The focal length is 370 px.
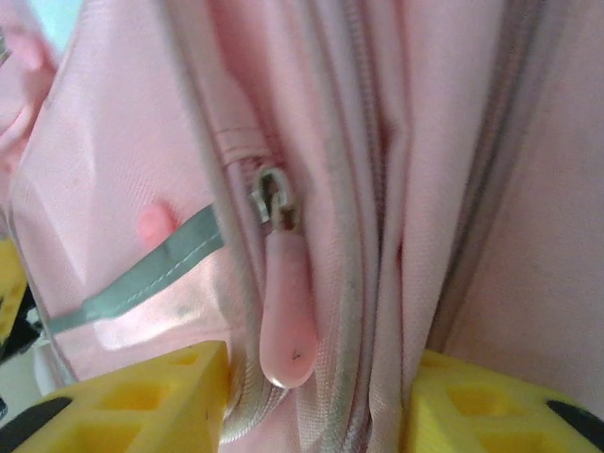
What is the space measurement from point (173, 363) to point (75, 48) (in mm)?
118

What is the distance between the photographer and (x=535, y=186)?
0.246ft

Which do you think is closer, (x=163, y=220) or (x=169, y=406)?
(x=169, y=406)

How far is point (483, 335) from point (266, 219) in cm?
5.9

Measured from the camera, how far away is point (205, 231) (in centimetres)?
10.0

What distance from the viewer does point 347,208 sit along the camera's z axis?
71mm

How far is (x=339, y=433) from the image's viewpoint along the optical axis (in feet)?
0.259

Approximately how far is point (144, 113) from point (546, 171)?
0.356ft

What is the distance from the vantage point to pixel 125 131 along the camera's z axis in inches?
4.91

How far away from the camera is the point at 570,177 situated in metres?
0.071

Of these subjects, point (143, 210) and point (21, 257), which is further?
point (21, 257)

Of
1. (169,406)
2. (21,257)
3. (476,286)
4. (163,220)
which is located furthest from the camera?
(21,257)

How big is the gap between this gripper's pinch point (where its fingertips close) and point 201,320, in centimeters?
3.3

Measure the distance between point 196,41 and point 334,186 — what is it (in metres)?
0.048

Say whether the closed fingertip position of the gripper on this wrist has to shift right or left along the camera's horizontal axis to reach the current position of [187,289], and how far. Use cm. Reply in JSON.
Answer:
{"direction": "left", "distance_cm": 3.5}

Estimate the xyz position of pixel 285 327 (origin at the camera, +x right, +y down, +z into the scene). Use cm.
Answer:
(-0.3, 2.1, 7.7)

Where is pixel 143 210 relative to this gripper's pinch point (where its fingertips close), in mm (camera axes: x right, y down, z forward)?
(-55, -39, 32)

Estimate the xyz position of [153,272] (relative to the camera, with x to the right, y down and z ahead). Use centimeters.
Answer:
(-4.8, 1.6, 12.2)

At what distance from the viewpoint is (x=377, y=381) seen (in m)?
0.072

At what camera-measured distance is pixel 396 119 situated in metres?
0.070

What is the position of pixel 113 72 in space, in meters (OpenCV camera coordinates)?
(-0.061, -0.050, 0.121)

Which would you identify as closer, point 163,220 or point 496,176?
point 496,176

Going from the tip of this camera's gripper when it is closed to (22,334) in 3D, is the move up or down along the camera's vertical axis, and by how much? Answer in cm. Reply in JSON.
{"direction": "down", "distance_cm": 4.5}

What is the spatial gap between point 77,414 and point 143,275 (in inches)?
2.80

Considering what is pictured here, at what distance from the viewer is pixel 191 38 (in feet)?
0.278

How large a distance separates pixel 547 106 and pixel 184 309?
0.105 meters

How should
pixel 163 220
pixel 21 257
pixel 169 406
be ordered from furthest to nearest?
pixel 21 257 > pixel 163 220 > pixel 169 406
